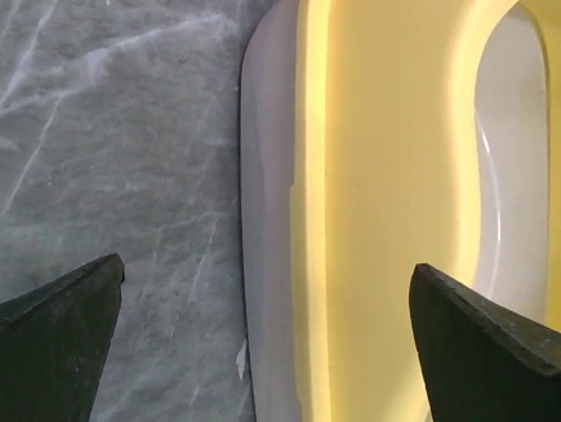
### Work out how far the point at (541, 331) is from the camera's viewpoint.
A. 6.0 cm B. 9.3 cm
B

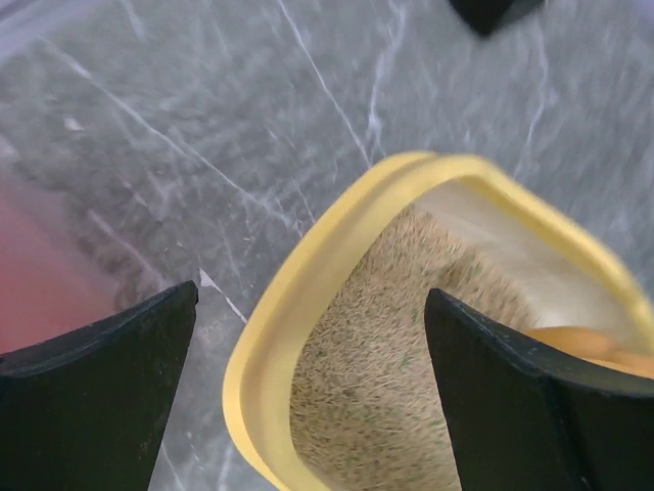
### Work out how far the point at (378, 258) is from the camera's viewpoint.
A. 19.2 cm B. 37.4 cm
B

